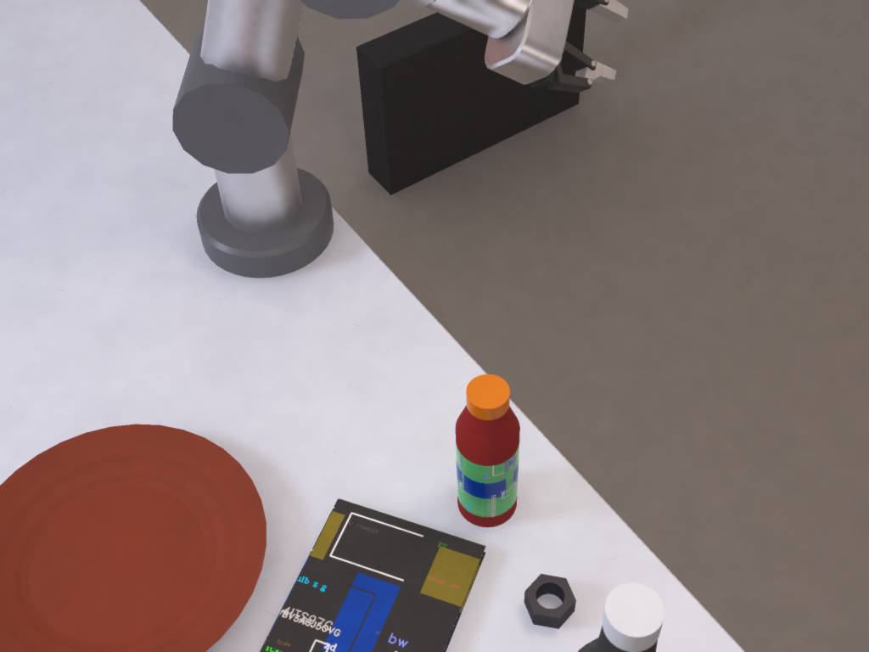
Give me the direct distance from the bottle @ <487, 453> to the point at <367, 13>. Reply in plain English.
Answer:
The direct distance between the bottle @ <487, 453> and the point at <367, 13> works out to 319 mm.
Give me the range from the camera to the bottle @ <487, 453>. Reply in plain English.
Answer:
From where the picture was taken, the bottle @ <487, 453> is about 810 mm away.
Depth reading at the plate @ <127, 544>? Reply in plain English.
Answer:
Looking through the camera, the plate @ <127, 544> is about 880 mm away.
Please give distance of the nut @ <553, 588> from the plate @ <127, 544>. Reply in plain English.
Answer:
The nut @ <553, 588> and the plate @ <127, 544> sit about 323 mm from each other.
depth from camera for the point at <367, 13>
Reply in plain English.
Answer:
From the lens, the point at <367, 13> is about 808 mm away.
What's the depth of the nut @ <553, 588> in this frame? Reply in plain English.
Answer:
The distance from the camera to the nut @ <553, 588> comes out to 840 mm.
